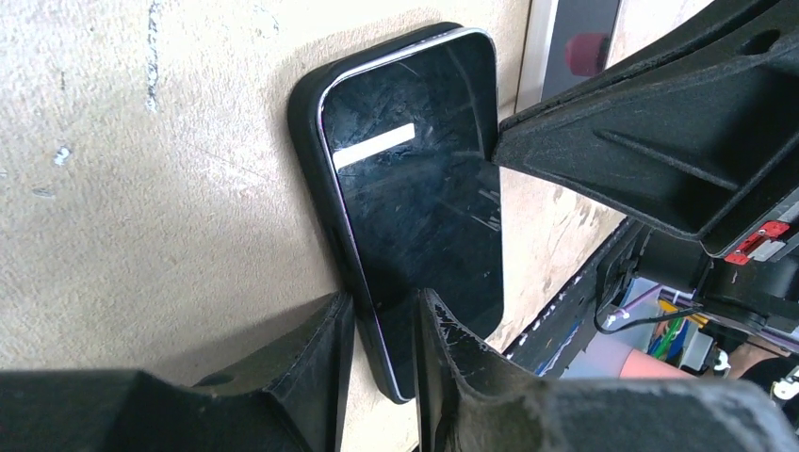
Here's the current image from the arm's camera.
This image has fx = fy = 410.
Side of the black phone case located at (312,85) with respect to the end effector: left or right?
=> Left
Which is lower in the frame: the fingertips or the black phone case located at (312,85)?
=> The fingertips
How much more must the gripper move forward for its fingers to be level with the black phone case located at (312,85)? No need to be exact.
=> 2 centimetres
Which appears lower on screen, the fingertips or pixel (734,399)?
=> Pixel (734,399)
